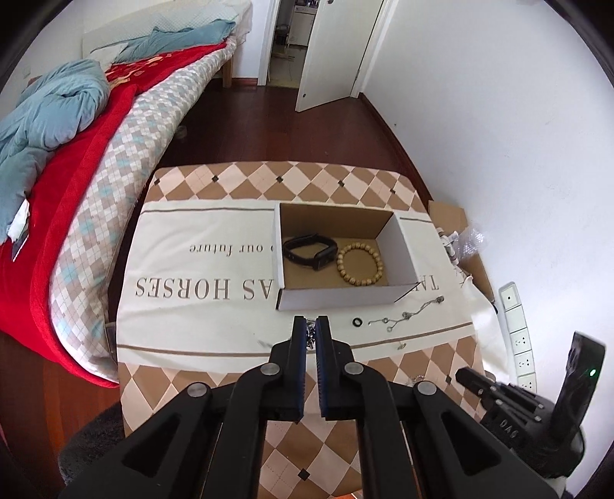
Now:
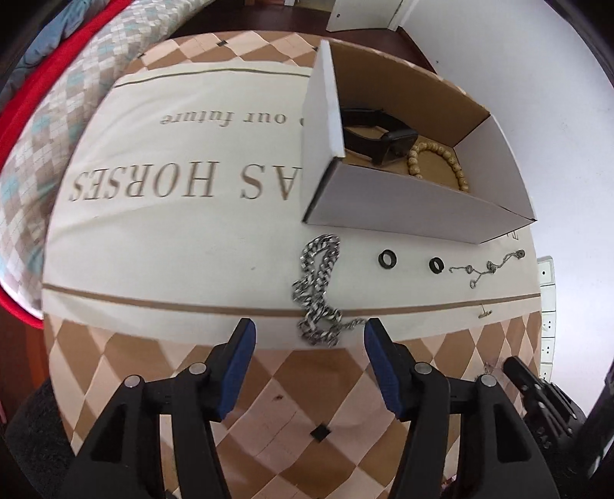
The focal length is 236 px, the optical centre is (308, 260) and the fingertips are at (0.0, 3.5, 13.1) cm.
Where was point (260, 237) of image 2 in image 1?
[256, 318]
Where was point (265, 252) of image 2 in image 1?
[259, 326]
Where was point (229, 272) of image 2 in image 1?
[242, 336]
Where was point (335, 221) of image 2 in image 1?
[293, 308]
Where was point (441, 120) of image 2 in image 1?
[360, 227]
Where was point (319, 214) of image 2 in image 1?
[283, 306]
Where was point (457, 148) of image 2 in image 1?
[377, 238]
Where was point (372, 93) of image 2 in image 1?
[309, 225]
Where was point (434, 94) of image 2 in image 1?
[351, 214]
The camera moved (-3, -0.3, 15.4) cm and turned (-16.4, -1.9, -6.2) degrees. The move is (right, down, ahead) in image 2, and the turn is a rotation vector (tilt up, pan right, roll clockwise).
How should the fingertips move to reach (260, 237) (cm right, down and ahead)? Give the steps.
Match in image 1: (256, 318)
Lens distortion: small
Without the rotation = (256, 318) rotated by (16.4, 1.9, 6.2) degrees = (263, 244)
Disparity in y = 244 - 237 = 7 px, too small to triangulate
Depth ≈ 14.7 cm
Right of the camera = (x - centre x) * depth / focal length = (260 - 308) * 14.7 / 236 = -3.0 cm
Down from the camera = (y - centre y) * depth / focal length = (237 - 260) * 14.7 / 236 = -1.4 cm
From the fingertips = (right, down, depth) - fingertips = (-3.0, -1.4, 14.7) - (0.0, 3.5, 13.1) = (-3.0, -4.9, 1.6) cm
Would the fingertips close on that exact spot? no
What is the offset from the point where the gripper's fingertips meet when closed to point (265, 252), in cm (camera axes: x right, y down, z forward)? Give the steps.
Match in image 1: (259, 326)
Lens distortion: small
Without the rotation = (259, 326) rotated by (16.4, 1.9, 6.2) degrees = (266, 252)
Disparity in x = 266 - 265 = 1 px, too small to triangulate
Depth ≈ 14.6 cm
Right of the camera = (x - centre x) * depth / focal length = (265 - 308) * 14.6 / 236 = -2.7 cm
Down from the camera = (y - centre y) * depth / focal length = (252 - 260) * 14.6 / 236 = -0.5 cm
From the fingertips = (right, down, depth) - fingertips = (-2.7, -0.5, 14.6) - (0.0, 3.5, 13.1) = (-2.7, -4.0, 1.5) cm
Would the fingertips close on that exact spot? no
